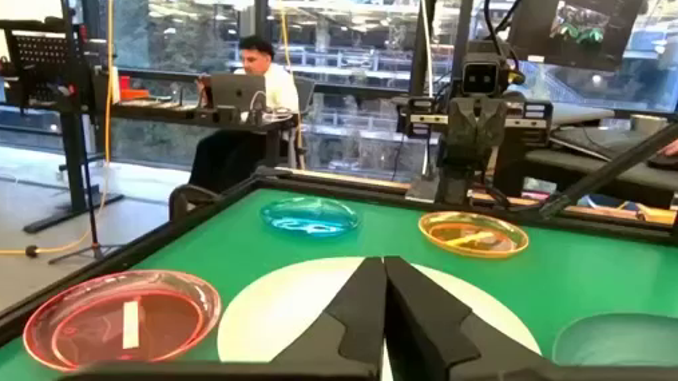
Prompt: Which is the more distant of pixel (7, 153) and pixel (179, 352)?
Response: Pixel (7, 153)

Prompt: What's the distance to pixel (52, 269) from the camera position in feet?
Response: Approximately 6.9 feet

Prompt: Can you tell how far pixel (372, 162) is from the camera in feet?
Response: Approximately 11.2 feet

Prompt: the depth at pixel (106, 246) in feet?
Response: Approximately 7.8 feet

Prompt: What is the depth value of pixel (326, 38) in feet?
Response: Approximately 10.6 feet

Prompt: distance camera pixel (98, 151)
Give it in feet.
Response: Approximately 11.4 feet

